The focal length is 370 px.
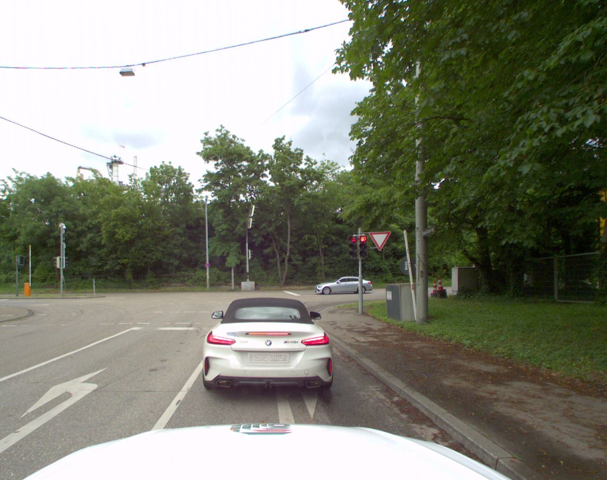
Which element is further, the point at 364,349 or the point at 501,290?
the point at 501,290

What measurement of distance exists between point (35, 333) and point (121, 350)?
483 cm

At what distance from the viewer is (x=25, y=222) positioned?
3629cm

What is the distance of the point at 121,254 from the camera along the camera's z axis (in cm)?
3678

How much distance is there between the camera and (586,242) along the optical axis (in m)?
21.1

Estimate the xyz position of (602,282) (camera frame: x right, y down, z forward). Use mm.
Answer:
(10219, 1569, 14207)

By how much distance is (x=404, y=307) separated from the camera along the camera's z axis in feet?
40.6

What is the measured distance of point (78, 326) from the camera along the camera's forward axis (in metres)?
11.6

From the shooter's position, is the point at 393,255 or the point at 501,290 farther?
the point at 393,255

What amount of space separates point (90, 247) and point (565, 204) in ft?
139

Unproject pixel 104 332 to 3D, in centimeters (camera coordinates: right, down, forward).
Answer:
(-602, 272, 1020)

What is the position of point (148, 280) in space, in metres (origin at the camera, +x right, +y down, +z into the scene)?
(-16.69, 4.24, 37.51)

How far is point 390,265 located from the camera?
42830 mm

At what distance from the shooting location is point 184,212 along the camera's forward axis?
39.9m

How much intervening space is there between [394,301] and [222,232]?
29.4m

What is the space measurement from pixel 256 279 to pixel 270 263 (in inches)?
161

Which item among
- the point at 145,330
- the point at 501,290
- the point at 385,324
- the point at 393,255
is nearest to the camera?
the point at 145,330

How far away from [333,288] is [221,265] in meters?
16.4

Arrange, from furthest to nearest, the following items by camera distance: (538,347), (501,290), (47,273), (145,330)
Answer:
(47,273)
(501,290)
(145,330)
(538,347)

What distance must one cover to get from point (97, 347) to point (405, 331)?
799 cm

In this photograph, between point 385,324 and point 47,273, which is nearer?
point 385,324

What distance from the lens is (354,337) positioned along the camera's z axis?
9.60 metres

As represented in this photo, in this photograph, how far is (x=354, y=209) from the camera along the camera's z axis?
17076 millimetres
